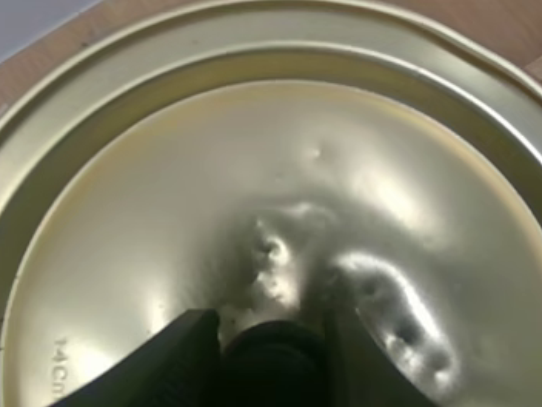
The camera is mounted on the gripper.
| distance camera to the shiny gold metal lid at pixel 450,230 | 14 centimetres |
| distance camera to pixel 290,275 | 14 centimetres |
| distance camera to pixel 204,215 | 14 centimetres |
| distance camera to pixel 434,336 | 14 centimetres |
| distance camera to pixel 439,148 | 14 centimetres |
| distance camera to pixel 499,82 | 13 centimetres |
